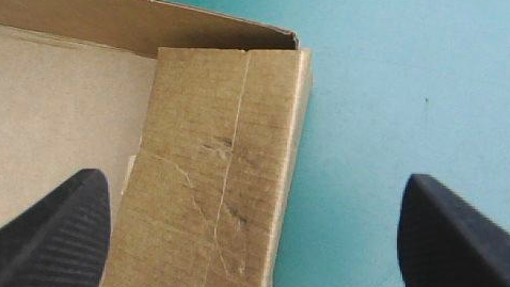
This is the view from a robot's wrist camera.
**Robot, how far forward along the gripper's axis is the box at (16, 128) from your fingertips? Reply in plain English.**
Only counting the approach direction, the box at (16, 128) is forward of the fingertip plane by 20.0 centimetres.

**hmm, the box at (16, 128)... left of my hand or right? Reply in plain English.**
The lateral correction needed for the box at (16, 128) is to the left.

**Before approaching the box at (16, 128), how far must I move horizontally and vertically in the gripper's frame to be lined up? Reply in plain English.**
The in-plane displacement from the gripper axis to the box at (16, 128) amounts to 15.0 centimetres to the left and 8.1 centimetres down.

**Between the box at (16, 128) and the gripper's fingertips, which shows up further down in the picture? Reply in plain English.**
The gripper's fingertips are further down in the picture.

